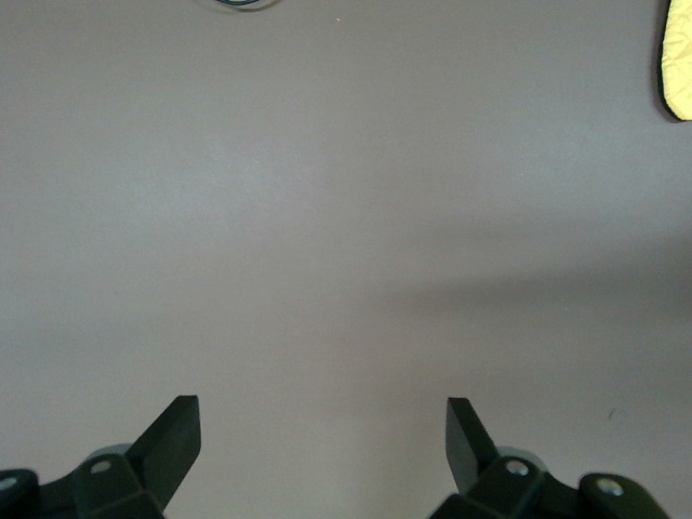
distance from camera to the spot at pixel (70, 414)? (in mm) 632 mm
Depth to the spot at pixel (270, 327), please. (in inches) 24.0 in
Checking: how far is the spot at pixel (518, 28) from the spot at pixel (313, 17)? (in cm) 27.1 cm
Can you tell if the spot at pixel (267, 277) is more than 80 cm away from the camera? no
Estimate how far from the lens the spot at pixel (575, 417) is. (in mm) 624 mm
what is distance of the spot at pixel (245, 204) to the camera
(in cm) 58.4 cm
